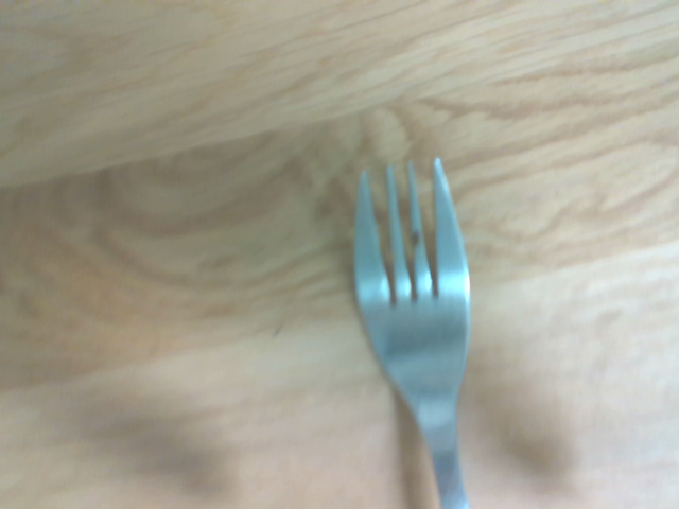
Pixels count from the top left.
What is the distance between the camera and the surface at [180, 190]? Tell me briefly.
The depth of the surface at [180, 190] is 0.167 m.
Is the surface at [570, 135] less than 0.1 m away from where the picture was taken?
no
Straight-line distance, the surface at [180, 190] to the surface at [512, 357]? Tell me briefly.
As the crow flies, the surface at [180, 190] to the surface at [512, 357] is 0.096 m.
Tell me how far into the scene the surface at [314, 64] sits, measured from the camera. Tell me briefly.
The distance from the camera to the surface at [314, 64] is 0.167 m.
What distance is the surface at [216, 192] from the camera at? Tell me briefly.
Measured from the camera, the surface at [216, 192] is 0.167 m away.
